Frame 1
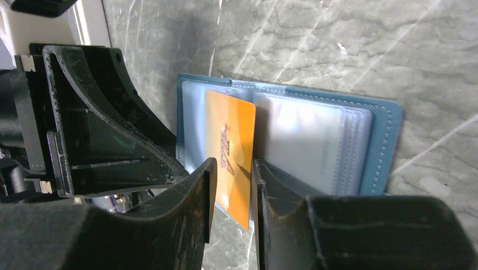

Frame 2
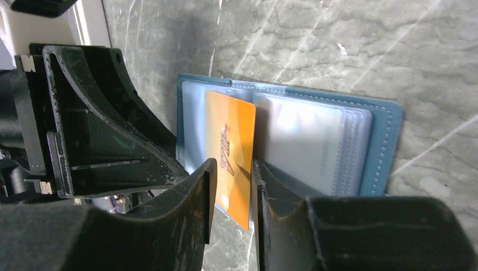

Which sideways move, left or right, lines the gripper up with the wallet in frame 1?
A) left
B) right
B)
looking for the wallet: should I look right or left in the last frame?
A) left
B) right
B)
